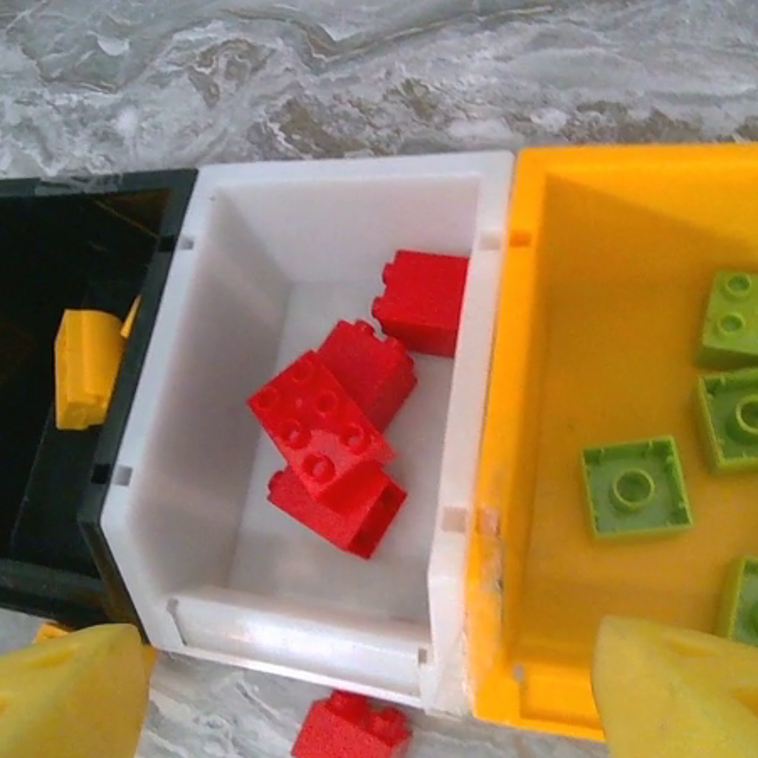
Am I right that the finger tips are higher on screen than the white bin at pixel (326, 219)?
No.

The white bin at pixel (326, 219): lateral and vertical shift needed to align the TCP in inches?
0.6 inches to the left, 1.1 inches up.

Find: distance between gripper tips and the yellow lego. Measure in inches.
9.8 inches.

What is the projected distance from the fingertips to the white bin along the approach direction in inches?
7.7 inches.

